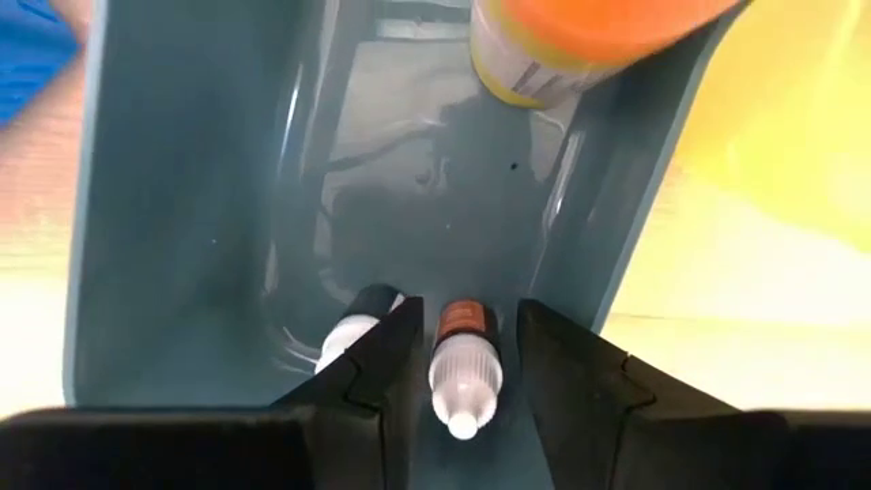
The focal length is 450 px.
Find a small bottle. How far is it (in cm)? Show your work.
Location: (464, 368)
Edges: (429, 374), (499, 365)
Apparent size = sqrt((499 - 429)^2 + (374 - 365)^2) = 71 px
Physical size: about 1.6 cm
Depth = focal length * physical size / apparent size = 450 * 1.6 / 71 = 10.1 cm
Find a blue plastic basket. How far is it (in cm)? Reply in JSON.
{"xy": [37, 40], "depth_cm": 11.7}
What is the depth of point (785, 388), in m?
0.135
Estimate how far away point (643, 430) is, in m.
0.055
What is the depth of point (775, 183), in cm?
12.3
